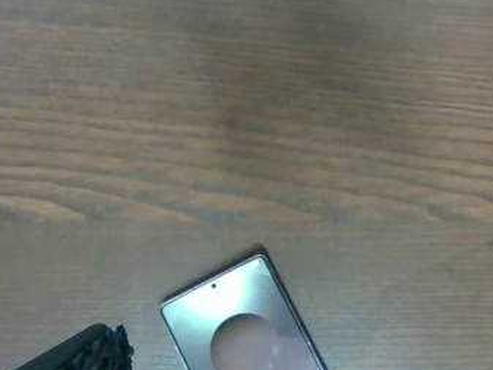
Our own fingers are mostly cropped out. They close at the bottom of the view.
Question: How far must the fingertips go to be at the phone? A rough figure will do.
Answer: 24 cm

